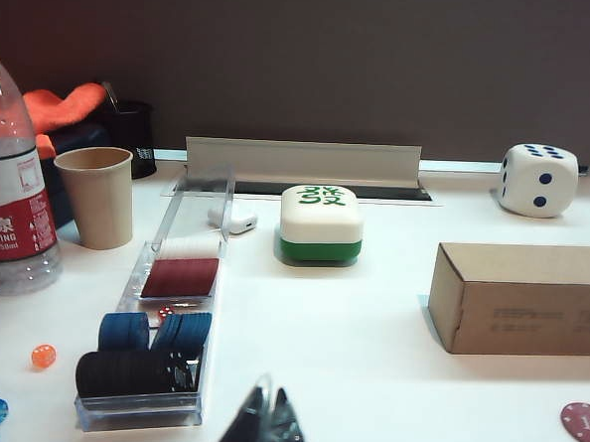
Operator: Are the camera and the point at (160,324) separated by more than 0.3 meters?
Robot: Yes.
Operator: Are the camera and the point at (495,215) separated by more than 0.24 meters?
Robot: Yes.
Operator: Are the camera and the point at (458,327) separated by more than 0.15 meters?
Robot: Yes.
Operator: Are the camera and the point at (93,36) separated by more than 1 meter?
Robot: No.
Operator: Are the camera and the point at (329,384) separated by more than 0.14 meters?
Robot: Yes.
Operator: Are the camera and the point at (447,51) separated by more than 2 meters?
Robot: No.
